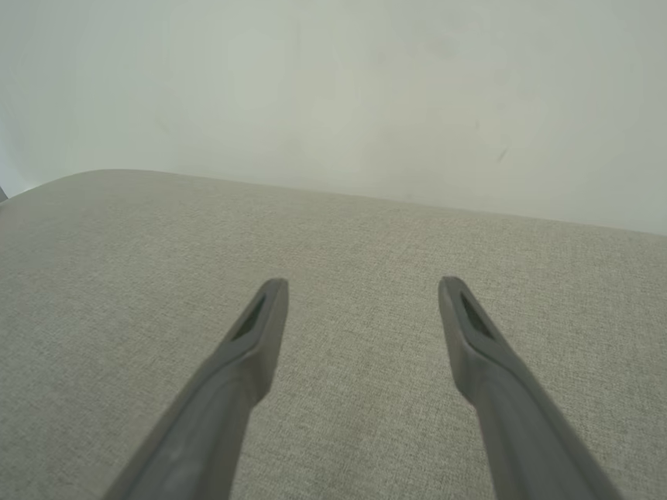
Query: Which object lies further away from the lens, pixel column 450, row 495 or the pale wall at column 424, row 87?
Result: The pale wall at column 424, row 87.
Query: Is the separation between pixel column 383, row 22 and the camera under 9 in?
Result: No.
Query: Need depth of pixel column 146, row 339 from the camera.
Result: 9.2 in.
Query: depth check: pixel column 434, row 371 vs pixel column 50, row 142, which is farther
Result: Pixel column 50, row 142.
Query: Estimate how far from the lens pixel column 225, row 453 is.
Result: 2.7 in.
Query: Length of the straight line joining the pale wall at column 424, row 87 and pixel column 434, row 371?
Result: 13.9 in.
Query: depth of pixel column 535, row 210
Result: 17.2 in.
